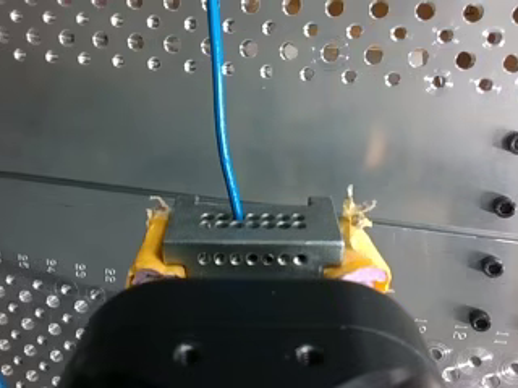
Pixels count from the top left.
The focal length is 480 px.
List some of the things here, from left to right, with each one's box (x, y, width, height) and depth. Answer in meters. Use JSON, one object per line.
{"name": "black bolt", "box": [468, 309, 22, 22], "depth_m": 0.244}
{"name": "black bolt", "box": [481, 255, 22, 23], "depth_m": 0.239}
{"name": "black bolt", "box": [492, 196, 24, 22], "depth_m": 0.231}

